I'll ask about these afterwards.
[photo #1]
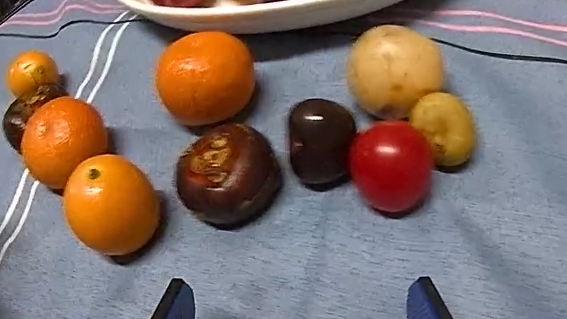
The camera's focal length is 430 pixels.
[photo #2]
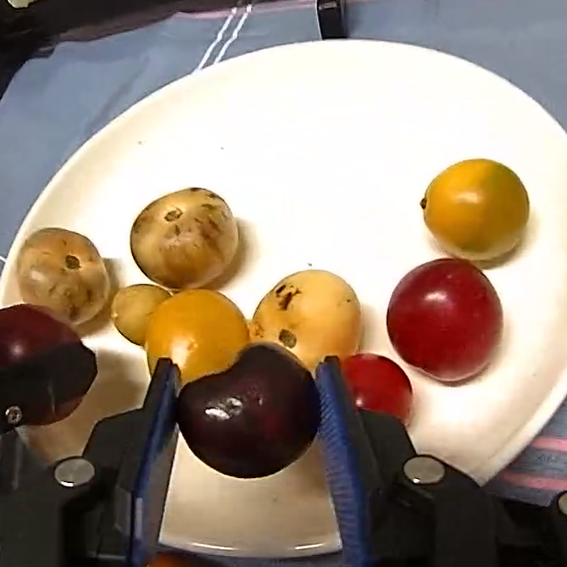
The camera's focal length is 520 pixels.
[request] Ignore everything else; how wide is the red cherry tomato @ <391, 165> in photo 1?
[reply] It measures about 2.9 cm.
